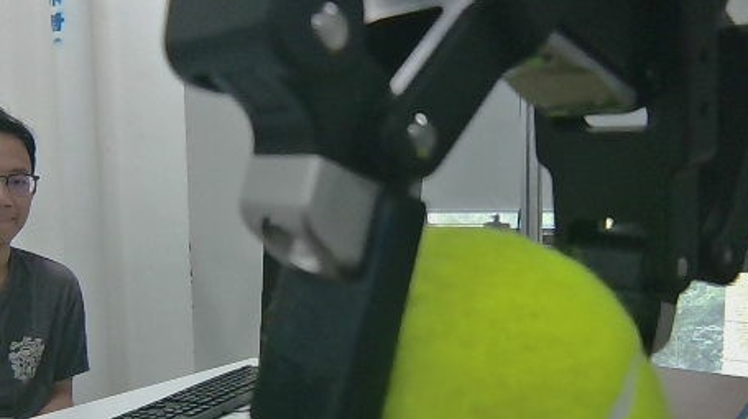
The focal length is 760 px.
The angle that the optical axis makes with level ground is 3°.
